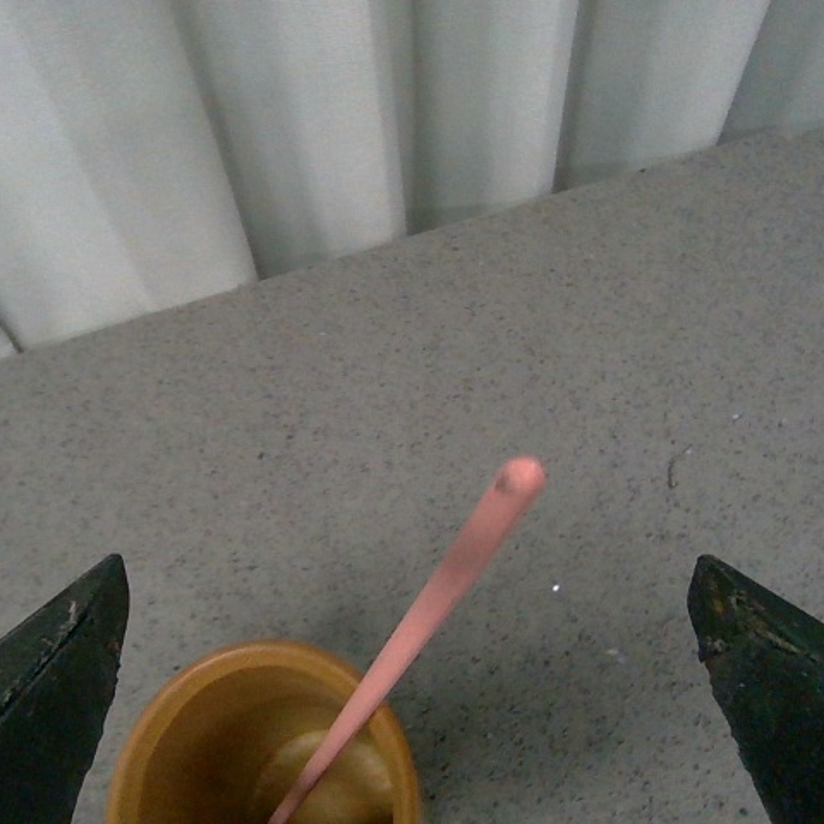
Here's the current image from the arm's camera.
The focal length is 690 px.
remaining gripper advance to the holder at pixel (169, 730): 4.8 cm
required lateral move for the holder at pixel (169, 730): left
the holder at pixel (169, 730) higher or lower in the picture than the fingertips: lower
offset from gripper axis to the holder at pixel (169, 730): left 5.6 cm; down 10.5 cm
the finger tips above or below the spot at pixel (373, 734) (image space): above
